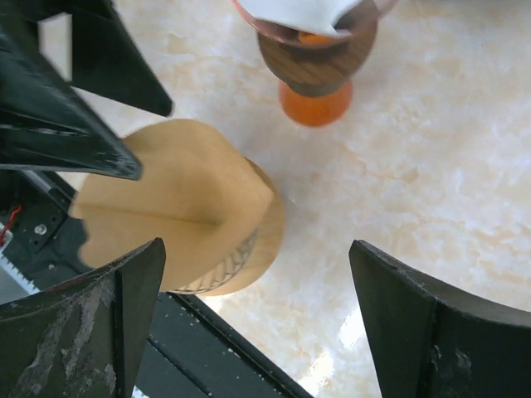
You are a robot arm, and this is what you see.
(1) sideways offset the tan-brown paper filter at (185,153) vs gripper
[cm] Tell me briefly.
Solution: I'd say 4.6 centimeters left.
(2) How far must I push the gripper forward so the fingertips line up with the tan-brown paper filter at (185,153), in cm? Tell me briefly.
Solution: I'd say 7.2 centimeters.
